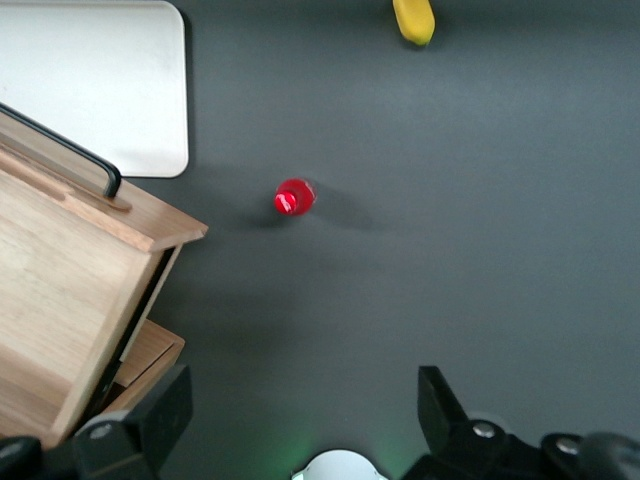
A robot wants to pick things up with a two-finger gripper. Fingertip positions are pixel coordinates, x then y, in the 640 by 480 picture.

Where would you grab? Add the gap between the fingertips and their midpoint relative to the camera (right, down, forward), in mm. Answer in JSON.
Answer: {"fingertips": [[267, 194], [315, 198]], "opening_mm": 62, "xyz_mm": [-42, -56, 495]}

